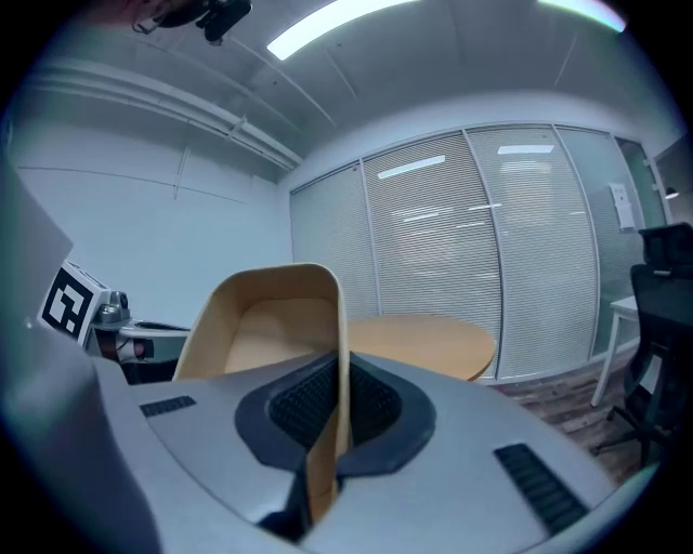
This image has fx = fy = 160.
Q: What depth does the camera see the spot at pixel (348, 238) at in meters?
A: From the lens, the spot at pixel (348, 238) is about 1.69 metres away.
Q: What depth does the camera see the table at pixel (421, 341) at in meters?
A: From the lens, the table at pixel (421, 341) is about 0.75 metres away.
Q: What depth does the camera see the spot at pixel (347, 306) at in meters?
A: From the lens, the spot at pixel (347, 306) is about 1.72 metres away.
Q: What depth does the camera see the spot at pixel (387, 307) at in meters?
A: From the lens, the spot at pixel (387, 307) is about 1.51 metres away.
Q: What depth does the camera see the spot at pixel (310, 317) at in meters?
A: From the lens, the spot at pixel (310, 317) is about 0.14 metres away.
